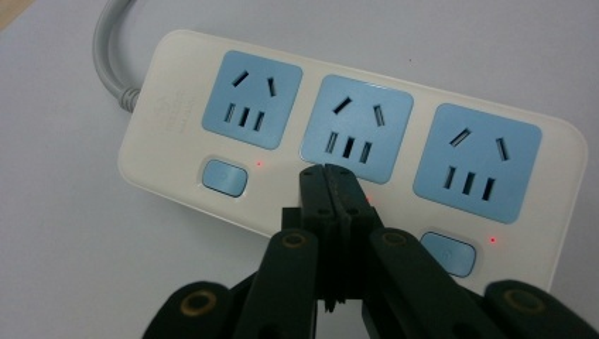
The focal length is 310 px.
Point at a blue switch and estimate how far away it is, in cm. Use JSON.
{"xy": [225, 175], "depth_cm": 11.9}
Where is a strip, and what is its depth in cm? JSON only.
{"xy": [175, 106], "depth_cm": 12.7}
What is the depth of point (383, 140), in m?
0.109
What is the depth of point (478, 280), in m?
0.100
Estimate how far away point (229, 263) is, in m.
0.145
